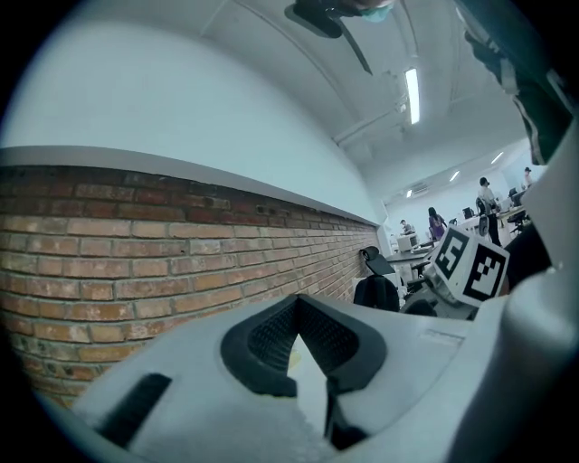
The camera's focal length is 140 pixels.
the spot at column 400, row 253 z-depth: 2005 millimetres
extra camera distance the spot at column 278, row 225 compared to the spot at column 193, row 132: 368 millimetres
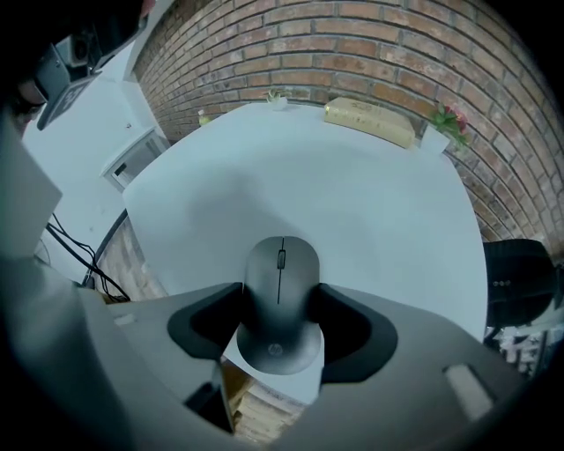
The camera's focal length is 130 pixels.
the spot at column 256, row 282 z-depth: 90 millimetres
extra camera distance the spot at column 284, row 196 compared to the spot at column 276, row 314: 92 millimetres
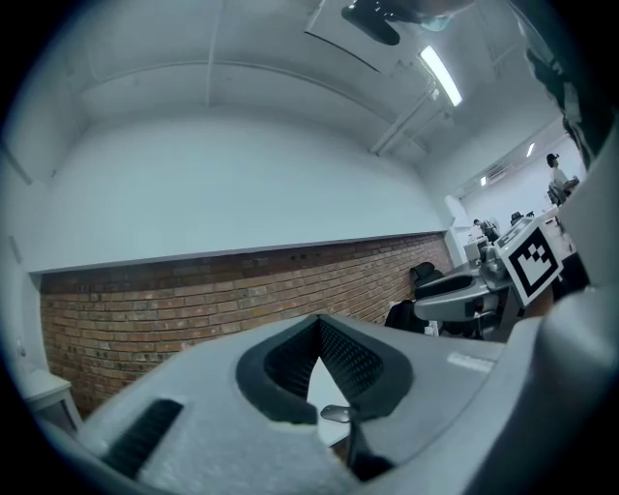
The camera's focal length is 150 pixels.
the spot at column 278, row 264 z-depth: 921 millimetres
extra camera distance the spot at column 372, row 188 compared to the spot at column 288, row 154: 350 millimetres
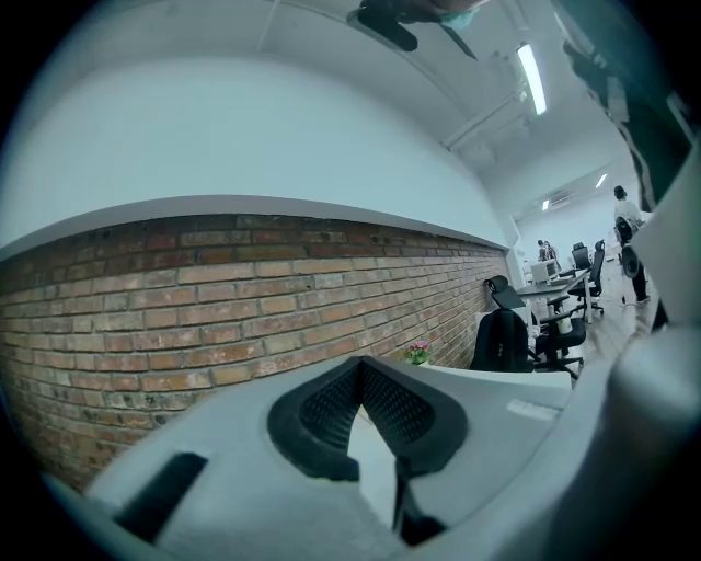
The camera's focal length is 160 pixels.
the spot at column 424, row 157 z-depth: 1091 millimetres
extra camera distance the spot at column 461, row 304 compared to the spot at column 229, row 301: 631 millimetres
